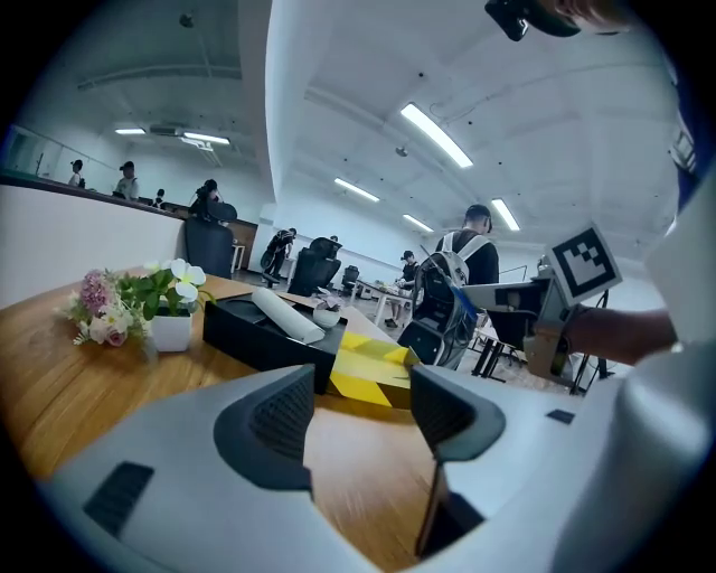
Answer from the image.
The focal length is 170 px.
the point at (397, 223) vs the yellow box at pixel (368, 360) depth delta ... 5.12 meters
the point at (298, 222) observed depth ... 4.39 meters
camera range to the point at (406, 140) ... 2.37 meters
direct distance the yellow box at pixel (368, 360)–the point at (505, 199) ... 4.81 meters
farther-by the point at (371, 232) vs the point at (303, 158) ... 1.69 meters
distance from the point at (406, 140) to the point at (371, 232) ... 3.05 meters
